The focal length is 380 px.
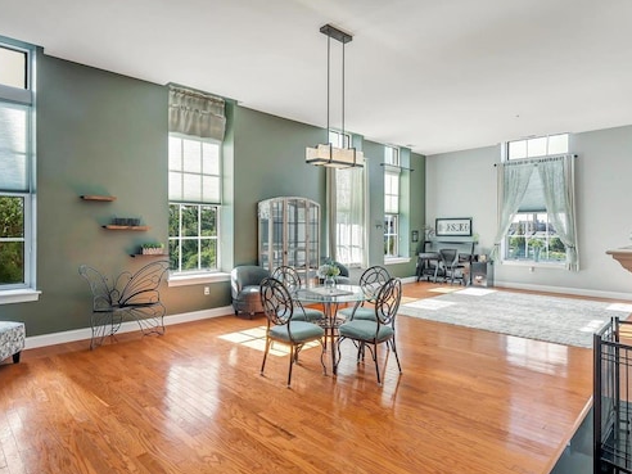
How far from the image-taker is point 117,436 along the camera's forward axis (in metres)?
2.39

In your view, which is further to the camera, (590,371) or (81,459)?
(590,371)

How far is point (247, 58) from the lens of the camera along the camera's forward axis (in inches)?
174

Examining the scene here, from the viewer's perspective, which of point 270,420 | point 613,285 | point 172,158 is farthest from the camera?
point 613,285

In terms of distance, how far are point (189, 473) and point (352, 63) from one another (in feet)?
14.4

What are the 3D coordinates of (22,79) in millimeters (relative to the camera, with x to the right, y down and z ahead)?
(-3313, -1780, 4122)

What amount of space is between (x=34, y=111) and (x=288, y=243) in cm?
382

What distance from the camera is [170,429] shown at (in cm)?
250

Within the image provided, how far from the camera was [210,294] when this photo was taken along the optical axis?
5.69 metres

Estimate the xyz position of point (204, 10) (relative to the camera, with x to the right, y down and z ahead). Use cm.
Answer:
(-101, -204, 342)

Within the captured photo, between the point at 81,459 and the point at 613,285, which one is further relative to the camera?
the point at 613,285

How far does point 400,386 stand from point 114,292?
360 cm

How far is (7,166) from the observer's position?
4003 mm

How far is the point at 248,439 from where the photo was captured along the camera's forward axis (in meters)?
2.40

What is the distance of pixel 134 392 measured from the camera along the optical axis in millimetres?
3060

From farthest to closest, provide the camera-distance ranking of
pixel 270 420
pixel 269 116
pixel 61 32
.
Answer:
pixel 269 116
pixel 61 32
pixel 270 420

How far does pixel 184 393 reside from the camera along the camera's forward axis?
3060 mm

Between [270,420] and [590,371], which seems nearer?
[270,420]

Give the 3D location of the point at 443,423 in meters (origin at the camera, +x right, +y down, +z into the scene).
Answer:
(0.88, 1.30, 2.72)

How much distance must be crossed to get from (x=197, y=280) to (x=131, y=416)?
297cm

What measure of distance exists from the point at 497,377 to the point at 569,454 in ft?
3.75

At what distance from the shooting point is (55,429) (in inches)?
95.7

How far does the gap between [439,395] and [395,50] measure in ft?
11.7
